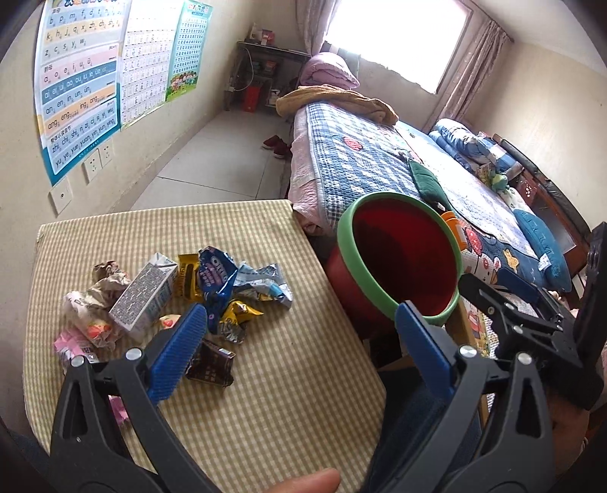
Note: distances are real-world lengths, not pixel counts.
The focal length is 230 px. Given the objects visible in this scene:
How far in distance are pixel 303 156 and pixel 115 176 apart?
774mm

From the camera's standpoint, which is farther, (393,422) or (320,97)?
(320,97)

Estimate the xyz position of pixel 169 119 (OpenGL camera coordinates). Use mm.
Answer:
(-738, 664, -1030)

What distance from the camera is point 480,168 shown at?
1.467m

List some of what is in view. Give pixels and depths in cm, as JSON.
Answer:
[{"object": "checked table", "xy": [266, 379], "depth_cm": 25.1}, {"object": "blue Oreo wrapper", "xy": [214, 277], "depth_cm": 30.3}, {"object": "small carton", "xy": [146, 296], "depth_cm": 22.4}, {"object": "dark wrapper", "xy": [209, 366], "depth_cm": 22.3}]

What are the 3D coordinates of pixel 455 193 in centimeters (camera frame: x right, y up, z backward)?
(72.5, 21.1, -91.5)

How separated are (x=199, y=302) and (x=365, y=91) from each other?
2.755 m

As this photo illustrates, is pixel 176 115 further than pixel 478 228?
Yes

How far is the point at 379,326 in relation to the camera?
0.332 metres

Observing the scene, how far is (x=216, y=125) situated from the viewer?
1.670 meters

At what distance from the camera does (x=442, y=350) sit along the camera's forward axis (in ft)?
0.217

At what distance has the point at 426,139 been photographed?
165.0 cm

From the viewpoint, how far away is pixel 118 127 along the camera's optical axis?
2.026 ft

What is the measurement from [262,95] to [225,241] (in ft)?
7.427

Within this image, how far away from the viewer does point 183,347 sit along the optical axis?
0.080m

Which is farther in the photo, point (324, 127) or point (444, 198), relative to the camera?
point (324, 127)

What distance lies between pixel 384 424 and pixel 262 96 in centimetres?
258.1

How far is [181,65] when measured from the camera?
2.884 ft
